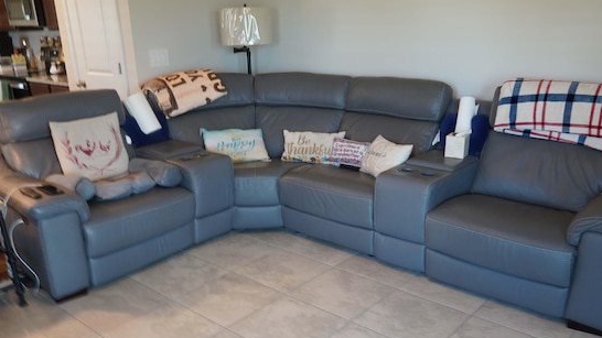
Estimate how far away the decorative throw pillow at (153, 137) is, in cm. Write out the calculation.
Opposite edges: (122, 127), (168, 127)
Actual size ≈ 32.4 cm
Size in pixels = 168 - 122 = 46 px
Focal length ≈ 500 px
Distance = focal length * actual size / size in pixels = 500 * 32.4 / 46 = 352.2 cm
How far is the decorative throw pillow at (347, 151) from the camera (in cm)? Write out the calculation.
Opposite edges: (332, 146), (366, 153)
Actual size ≈ 23.7 cm
Size in pixels = sqrt((366 - 332)^2 + (153 - 146)^2) = 35 px
Distance = focal length * actual size / size in pixels = 500 * 23.7 / 35 = 338.6 cm
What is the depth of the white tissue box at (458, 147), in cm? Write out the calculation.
Opposite edges: (457, 133), (457, 159)
Actual size ≈ 15.1 cm
Size in pixels = 159 - 133 = 26 px
Distance = focal length * actual size / size in pixels = 500 * 15.1 / 26 = 290.4 cm
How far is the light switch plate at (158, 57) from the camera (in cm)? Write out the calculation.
Opposite edges: (148, 57), (169, 57)
Actual size ≈ 16.4 cm
Size in pixels = 169 - 148 = 21 px
Distance = focal length * actual size / size in pixels = 500 * 16.4 / 21 = 390.5 cm
